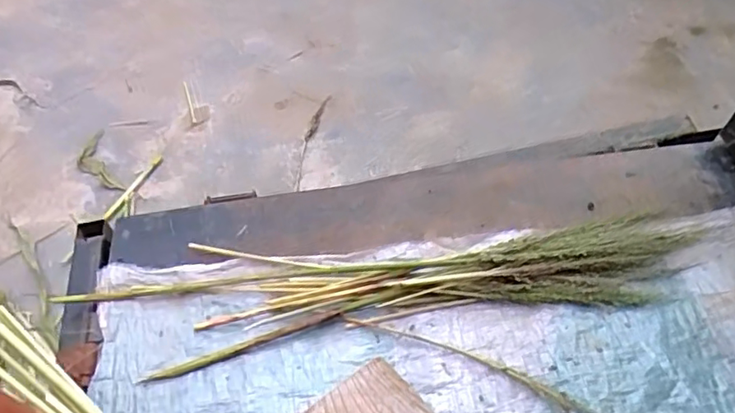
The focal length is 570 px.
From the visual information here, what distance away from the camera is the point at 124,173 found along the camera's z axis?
1545mm

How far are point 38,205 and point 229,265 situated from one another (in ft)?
3.455

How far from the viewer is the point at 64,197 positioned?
1.550m

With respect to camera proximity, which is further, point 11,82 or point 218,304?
point 11,82

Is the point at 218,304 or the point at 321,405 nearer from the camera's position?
the point at 321,405

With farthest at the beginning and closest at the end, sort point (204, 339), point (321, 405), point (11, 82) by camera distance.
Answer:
point (11, 82), point (204, 339), point (321, 405)

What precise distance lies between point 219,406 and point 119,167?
1.089 metres

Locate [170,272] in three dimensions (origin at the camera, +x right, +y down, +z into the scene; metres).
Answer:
(-0.260, 0.087, 0.757)

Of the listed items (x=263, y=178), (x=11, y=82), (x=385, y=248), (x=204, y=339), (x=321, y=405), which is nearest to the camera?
(x=321, y=405)

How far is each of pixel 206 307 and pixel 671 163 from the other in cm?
69.8

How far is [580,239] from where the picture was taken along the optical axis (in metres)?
0.754

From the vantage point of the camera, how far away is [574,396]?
2.171 feet

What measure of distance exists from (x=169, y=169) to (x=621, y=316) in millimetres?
1219

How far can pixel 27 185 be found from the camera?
1546mm

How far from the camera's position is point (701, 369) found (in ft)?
2.253

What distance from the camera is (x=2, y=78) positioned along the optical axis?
177.4 centimetres

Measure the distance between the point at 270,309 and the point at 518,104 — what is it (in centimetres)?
136.5

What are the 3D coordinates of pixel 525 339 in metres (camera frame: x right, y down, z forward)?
(0.195, 0.164, 0.708)

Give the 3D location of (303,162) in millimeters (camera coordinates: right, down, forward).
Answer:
(-180, -124, 1622)

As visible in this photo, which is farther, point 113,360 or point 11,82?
point 11,82

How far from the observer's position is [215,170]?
5.097 ft

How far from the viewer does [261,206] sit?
2.625ft

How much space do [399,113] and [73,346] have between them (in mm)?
1197
